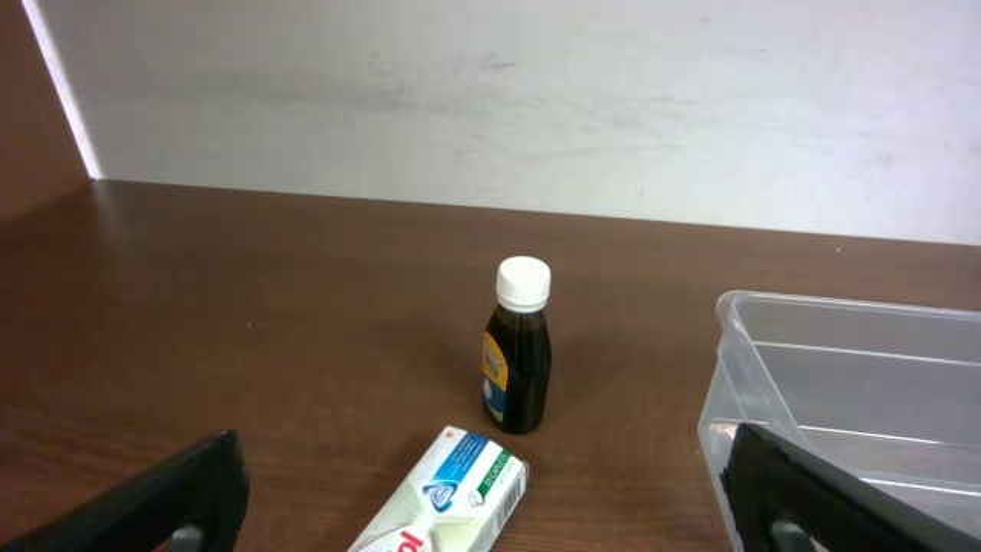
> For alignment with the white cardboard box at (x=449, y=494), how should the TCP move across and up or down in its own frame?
20 mm to the left, then 132 mm down
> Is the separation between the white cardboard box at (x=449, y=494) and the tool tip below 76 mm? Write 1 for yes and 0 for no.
0
